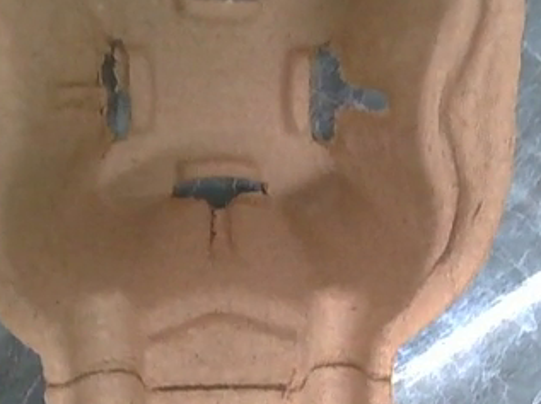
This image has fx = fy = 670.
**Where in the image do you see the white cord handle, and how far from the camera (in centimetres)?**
White cord handle not visible.

**distance camera the carrier @ x=215, y=109
(Unit: centimetres) Number only.**
15.9

